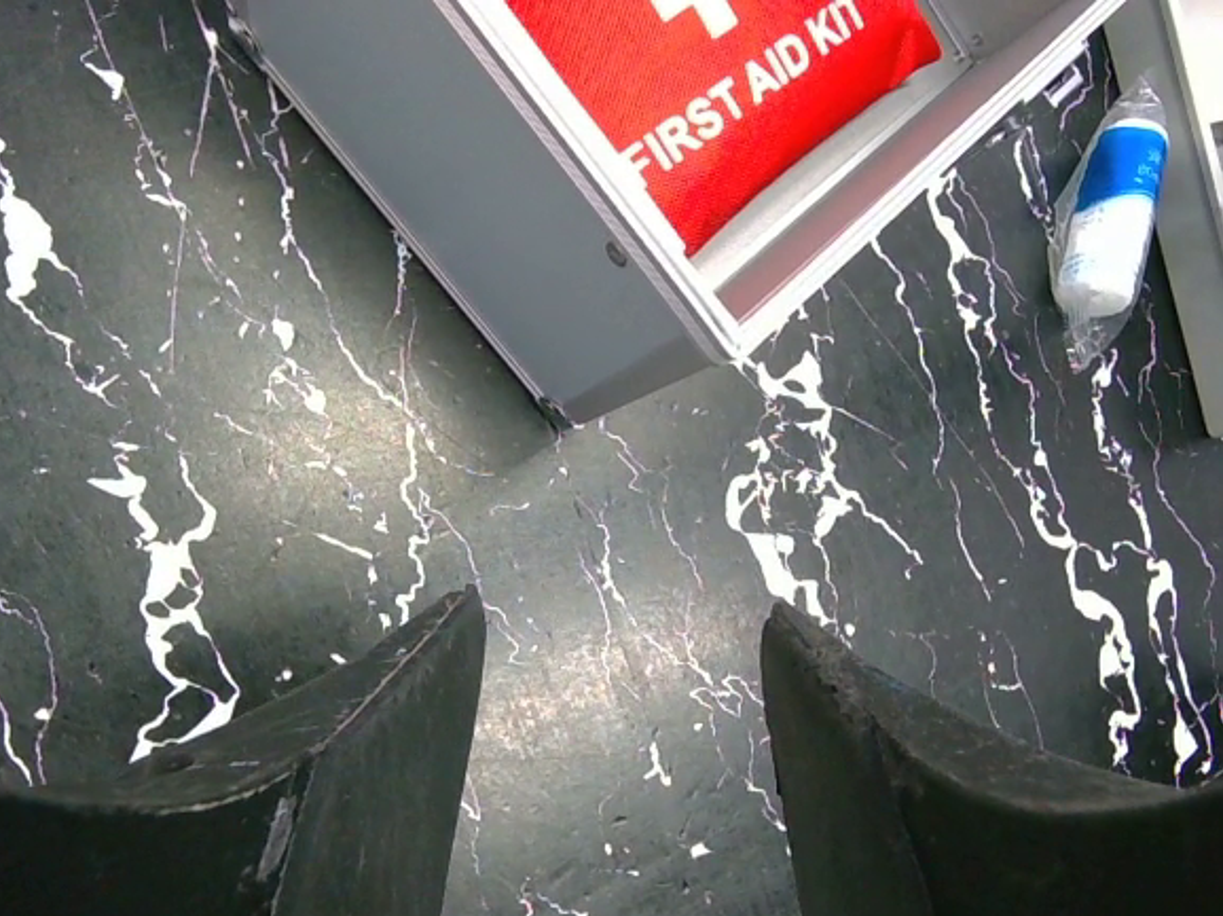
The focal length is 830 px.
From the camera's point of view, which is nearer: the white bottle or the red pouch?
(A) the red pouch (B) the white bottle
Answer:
A
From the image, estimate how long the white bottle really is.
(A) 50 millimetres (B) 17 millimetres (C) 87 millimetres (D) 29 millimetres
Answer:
C
